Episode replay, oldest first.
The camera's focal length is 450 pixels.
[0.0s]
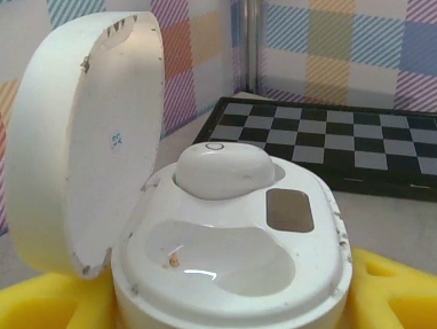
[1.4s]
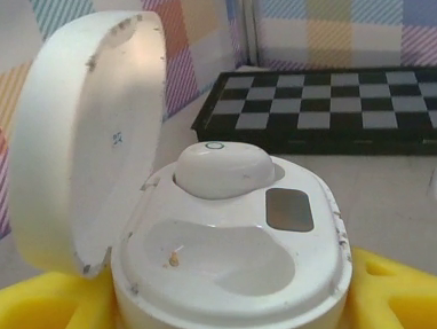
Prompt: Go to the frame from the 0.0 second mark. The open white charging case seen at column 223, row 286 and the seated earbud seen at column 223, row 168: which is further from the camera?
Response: The seated earbud

